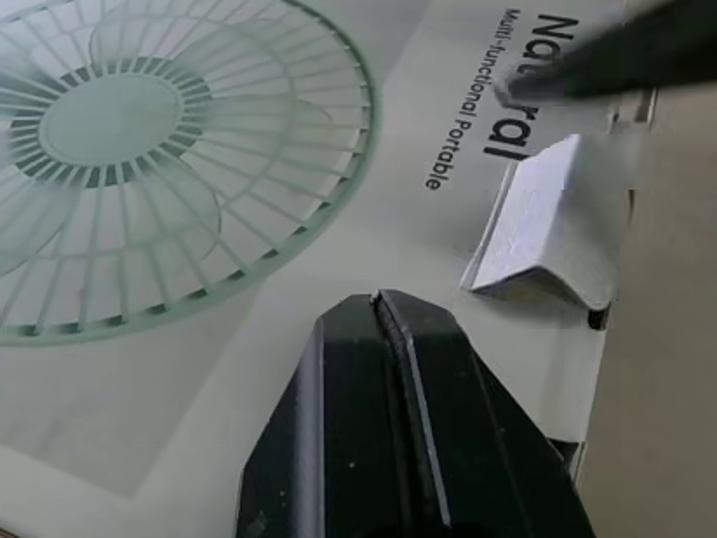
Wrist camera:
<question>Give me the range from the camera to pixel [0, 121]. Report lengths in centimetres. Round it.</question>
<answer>14 cm</answer>
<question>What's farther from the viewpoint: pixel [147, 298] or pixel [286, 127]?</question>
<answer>Pixel [286, 127]</answer>
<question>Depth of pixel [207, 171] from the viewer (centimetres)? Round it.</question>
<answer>12 cm</answer>
